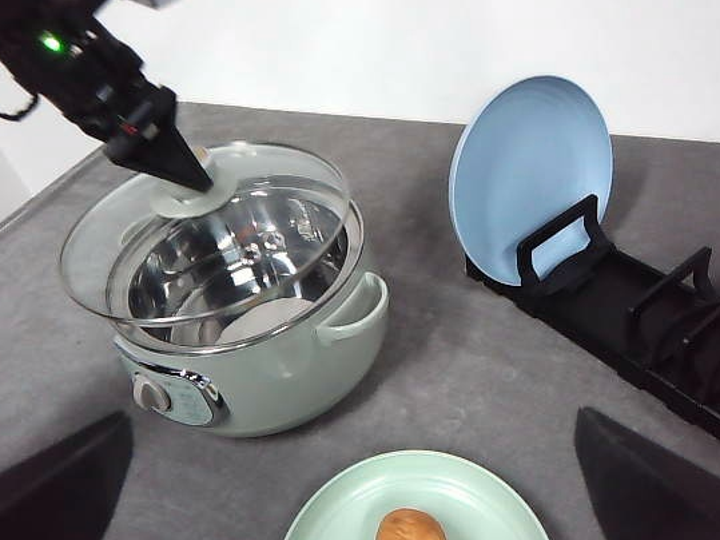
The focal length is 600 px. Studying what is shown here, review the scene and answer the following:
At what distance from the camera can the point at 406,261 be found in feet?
2.28

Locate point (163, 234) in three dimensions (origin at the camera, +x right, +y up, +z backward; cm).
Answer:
(-18.7, 3.4, -57.6)

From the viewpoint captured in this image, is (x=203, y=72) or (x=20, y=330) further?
(x=203, y=72)

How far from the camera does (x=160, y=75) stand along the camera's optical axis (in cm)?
112.5

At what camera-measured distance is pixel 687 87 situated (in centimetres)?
72.8

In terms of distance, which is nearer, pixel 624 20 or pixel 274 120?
pixel 624 20

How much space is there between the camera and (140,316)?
1.745ft

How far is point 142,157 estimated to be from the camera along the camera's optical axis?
1.523 ft

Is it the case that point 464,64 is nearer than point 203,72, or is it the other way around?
point 464,64

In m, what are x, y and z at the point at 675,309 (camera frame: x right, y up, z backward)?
(0.291, -0.037, -0.563)

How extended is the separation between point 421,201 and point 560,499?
0.41 m

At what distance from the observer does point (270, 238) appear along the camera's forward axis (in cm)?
59.1

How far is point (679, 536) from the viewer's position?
3.28 inches

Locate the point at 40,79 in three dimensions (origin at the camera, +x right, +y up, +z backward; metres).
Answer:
(-0.210, 0.125, -0.402)

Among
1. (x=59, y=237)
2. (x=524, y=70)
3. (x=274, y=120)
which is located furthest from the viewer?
(x=274, y=120)

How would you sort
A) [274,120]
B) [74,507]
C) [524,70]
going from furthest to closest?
1. [274,120]
2. [524,70]
3. [74,507]

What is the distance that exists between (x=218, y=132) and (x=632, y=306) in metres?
0.74

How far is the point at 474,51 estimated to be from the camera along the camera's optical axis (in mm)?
821

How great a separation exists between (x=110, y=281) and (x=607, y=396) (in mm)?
442

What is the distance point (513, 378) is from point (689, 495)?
48.4cm

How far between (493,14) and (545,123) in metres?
0.25

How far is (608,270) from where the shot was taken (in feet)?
2.02

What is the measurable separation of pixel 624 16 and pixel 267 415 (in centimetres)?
60.0
